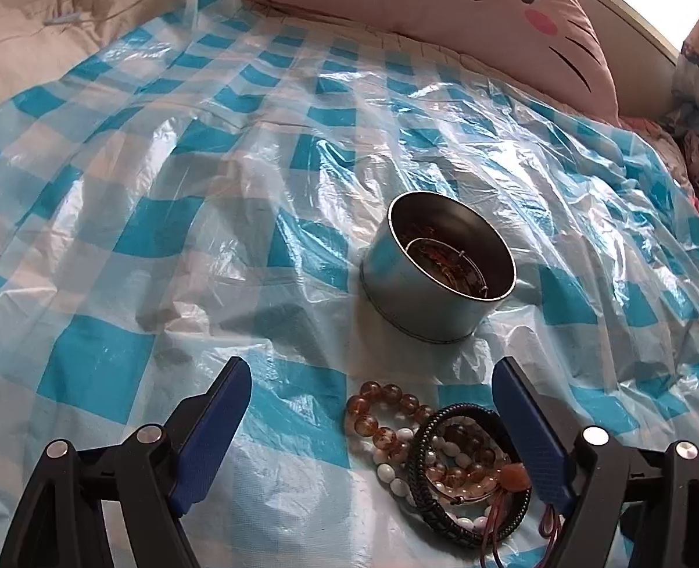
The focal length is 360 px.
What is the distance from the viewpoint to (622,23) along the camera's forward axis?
0.71m

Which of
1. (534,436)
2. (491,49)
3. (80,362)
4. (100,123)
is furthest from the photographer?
(491,49)

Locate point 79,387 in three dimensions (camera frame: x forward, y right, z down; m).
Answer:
(0.131, -0.130, 0.051)

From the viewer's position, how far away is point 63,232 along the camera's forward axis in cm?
18.2

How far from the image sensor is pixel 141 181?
23.6 centimetres

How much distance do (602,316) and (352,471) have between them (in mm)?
259

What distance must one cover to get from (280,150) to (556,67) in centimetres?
81.2

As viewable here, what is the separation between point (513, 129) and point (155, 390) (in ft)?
2.04

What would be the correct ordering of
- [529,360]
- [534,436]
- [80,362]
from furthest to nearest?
1. [529,360]
2. [80,362]
3. [534,436]

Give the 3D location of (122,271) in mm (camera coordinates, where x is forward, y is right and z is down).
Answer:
(193, -143, -6)

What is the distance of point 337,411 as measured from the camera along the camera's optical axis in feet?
0.57

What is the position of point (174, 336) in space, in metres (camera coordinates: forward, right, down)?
(0.166, -0.090, 0.028)

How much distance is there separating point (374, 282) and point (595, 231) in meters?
0.32

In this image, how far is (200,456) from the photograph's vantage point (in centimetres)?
7.6

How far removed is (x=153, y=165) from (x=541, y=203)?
394 millimetres

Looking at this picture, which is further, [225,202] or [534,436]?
[225,202]

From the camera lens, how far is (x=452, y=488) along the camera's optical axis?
0.16 m

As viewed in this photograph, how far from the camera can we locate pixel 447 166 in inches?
13.98

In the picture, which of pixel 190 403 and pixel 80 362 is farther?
pixel 80 362

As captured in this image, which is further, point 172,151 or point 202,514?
point 172,151

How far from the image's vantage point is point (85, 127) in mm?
234

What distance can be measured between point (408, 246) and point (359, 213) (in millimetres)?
49

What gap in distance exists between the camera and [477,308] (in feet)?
0.67
